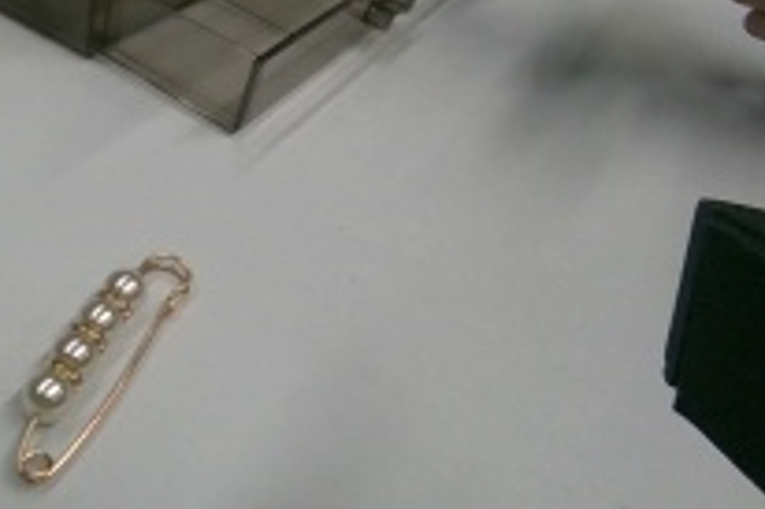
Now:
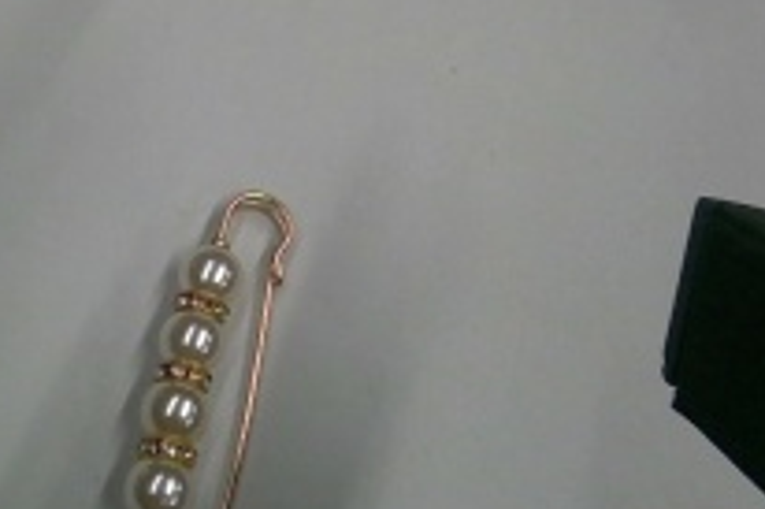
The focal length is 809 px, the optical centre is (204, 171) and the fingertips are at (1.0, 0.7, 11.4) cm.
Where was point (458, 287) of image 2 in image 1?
[308, 349]
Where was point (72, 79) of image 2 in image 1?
[65, 181]
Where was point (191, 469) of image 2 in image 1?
[74, 387]
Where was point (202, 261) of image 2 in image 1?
[119, 275]
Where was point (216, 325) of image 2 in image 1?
[118, 312]
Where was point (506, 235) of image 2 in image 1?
[354, 328]
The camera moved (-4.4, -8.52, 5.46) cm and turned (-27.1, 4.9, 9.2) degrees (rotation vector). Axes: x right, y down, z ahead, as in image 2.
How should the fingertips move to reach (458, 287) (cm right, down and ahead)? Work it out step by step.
Same point in image 1: (308, 349)
Lens distortion: small
Without the rotation = (308, 349) rotated by (27.1, -4.9, -9.2) degrees = (234, -53)
Disparity in y = -53 - 287 = -340 px
Pixels from centre = -53 - 171 = -224 px
Depth = (focal length × move down - pixels from centre × move ahead) / disparity = (809 × (-8.52) - (-224) × 5.46) / (-340) = (-6892.68 - (-1223.04)) / (-340) = -5669.64 / (-340) = 16.7 cm
Right of the camera = (x - centre x) × depth / focal length = (458 - 204) × 16.7 / 809 = 5.2 cm
Down from the camera = (y - centre y) × depth / focal length = (287 - 171) × 16.7 / 809 = 2.4 cm
From the fingertips = (right, down, depth) - fingertips = (5.2, 2.4, 16.7) - (1.0, 0.7, 11.4) = (4.2, 1.7, 5.3) cm
Between the fingers? no
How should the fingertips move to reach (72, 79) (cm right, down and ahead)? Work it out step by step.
Same point in image 1: (65, 181)
Lens distortion: small
Without the rotation = (65, 181) rotated by (27.1, -4.9, -9.2) degrees = (-58, -200)
Disparity in y = -200 - 79 = -279 px
Pixels from centre = -200 - 171 = -371 px
Depth = (focal length × move down - pixels from centre × move ahead) / disparity = (809 × (-8.52) - (-371) × 5.46) / (-279) = (-6892.68 - (-2025.66)) / (-279) = -4867.02 / (-279) = 17.4 cm
Right of the camera = (x - centre x) × depth / focal length = (72 - 204) × 17.4 / 809 = -2.8 cm
Down from the camera = (y - centre y) × depth / focal length = (79 - 171) × 17.4 / 809 = -2.0 cm
From the fingertips = (right, down, depth) - fingertips = (-2.8, -2.0, 17.4) - (1.0, 0.7, 11.4) = (-3.8, -2.7, 6.0) cm
Between the fingers? no
